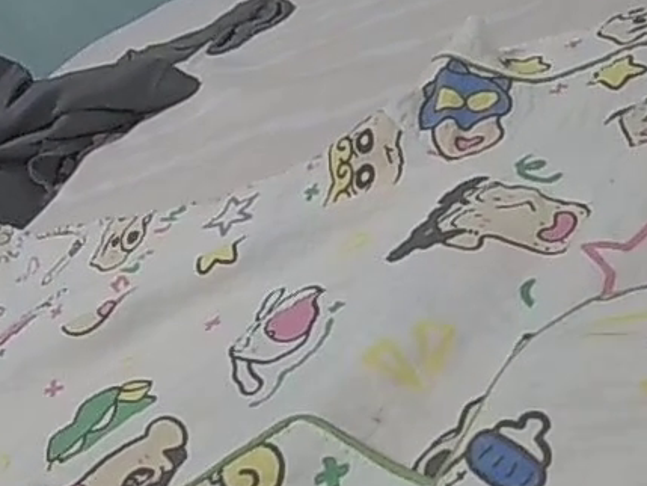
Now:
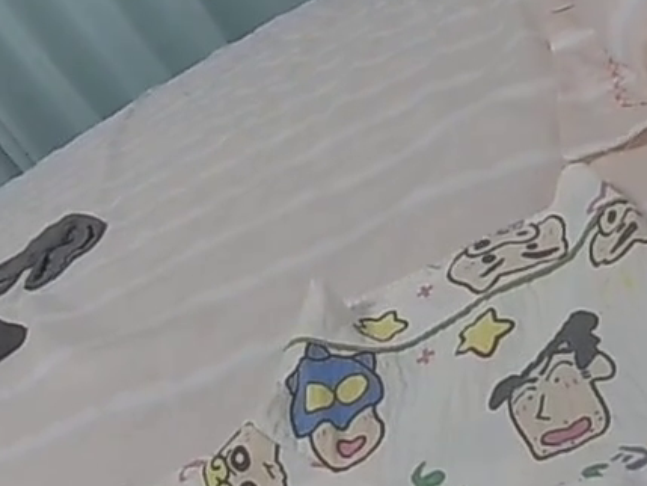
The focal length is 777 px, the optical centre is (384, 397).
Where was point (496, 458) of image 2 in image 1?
[598, 154]
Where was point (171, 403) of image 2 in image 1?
[317, 125]
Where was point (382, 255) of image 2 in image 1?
[542, 20]
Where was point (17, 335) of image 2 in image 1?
[191, 85]
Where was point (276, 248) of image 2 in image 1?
[447, 17]
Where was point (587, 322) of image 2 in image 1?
out of view
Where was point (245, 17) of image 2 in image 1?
out of view
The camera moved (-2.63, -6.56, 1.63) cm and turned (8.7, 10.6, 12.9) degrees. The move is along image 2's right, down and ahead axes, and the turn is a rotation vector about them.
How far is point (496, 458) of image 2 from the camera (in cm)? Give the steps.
In image 1: (598, 154)
Lens distortion: too large to triangulate
Depth ≈ 23.3 cm
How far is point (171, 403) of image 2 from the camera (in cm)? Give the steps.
In image 1: (317, 125)
Lens distortion: too large to triangulate
Depth ≈ 37.8 cm
